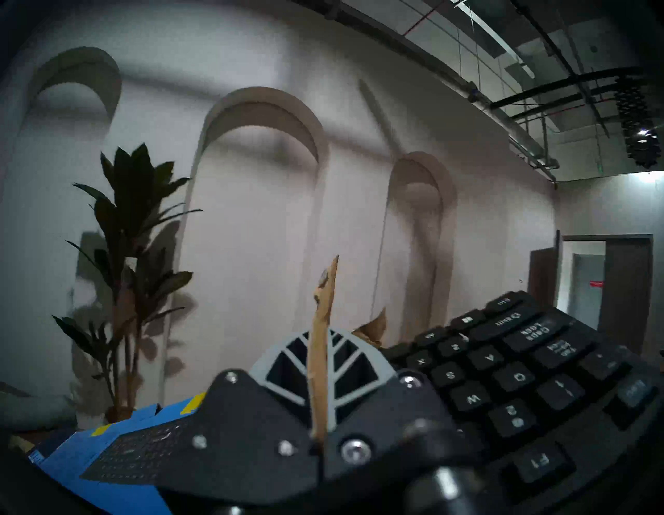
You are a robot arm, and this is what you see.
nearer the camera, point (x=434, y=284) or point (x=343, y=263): Point (x=343, y=263).
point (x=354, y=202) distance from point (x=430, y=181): 102 centimetres.
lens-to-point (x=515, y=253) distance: 300 centimetres.
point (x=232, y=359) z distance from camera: 160 centimetres.
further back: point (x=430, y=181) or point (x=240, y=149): Point (x=430, y=181).
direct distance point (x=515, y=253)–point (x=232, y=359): 343 centimetres.
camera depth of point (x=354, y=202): 174 centimetres.
